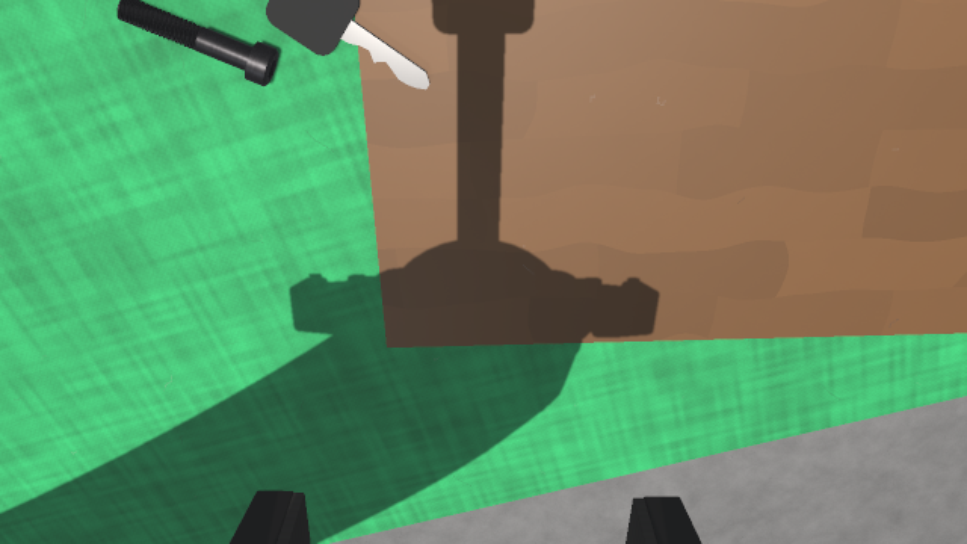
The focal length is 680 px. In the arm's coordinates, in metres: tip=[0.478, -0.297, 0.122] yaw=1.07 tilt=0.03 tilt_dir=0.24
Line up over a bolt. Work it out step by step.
Bolt: at (203, 40)
Going straight down, the gripper lands at: (466, 258)
Error right in the image ≈ -0.081 m
Error up in the image ≈ 0.078 m
Image right, in the arm's axes = (cos(yaw), sin(yaw)) = (cos(1.07), sin(1.07)) = (0.480, 0.877)
Image up, in the arm's axes = (-sin(yaw), cos(yaw)) = (-0.877, 0.480)
Move = error right · image right + error up · image up = -0.081 · (0.480, 0.877) + 0.078 · (-0.877, 0.480) = (-0.107, -0.034) m
Target = tip + move = (0.478, -0.297) + (-0.107, -0.034) = (0.371, -0.331) m
Length of the move = √((-0.107)² + (-0.034)²) = 0.112 m
Lined up before moving (within 0.02 m)? 0.112 ≥ 0.02, so no
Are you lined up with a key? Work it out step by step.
Key: at (334, 26)
Going straight down, the gripper lands at: (466, 258)
Error right in the image ≈ -0.042 m
Error up in the image ≈ 0.082 m
Image right, in the arm's axes = (cos(yaw), sin(yaw)) = (cos(1.07), sin(1.07)) = (0.480, 0.877)
Image up, in the arm's axes = (-sin(yaw), cos(yaw)) = (-0.877, 0.480)
Move = error right · image right + error up · image up = -0.042 · (0.480, 0.877) + 0.082 · (-0.877, 0.480) = (-0.092, 0.003) m
Target = tip + move = (0.478, -0.297) + (-0.092, 0.003) = (0.386, -0.294) m
Length of the move = √((-0.092)² + 0.003²) = 0.092 m
Lined up (within 0.02 m)? 0.092 ≥ 0.02, so no
